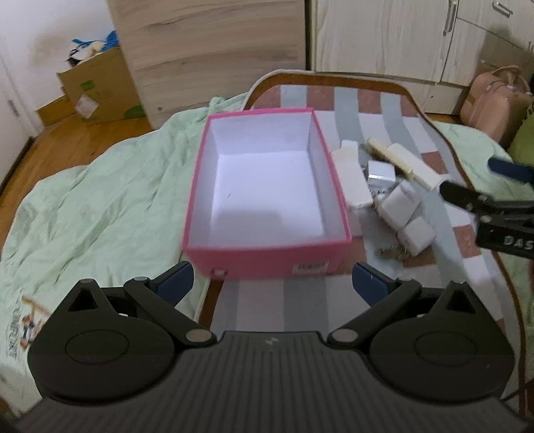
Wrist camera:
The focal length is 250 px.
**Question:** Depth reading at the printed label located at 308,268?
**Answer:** 33.1cm

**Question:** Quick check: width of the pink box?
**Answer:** 21.1cm

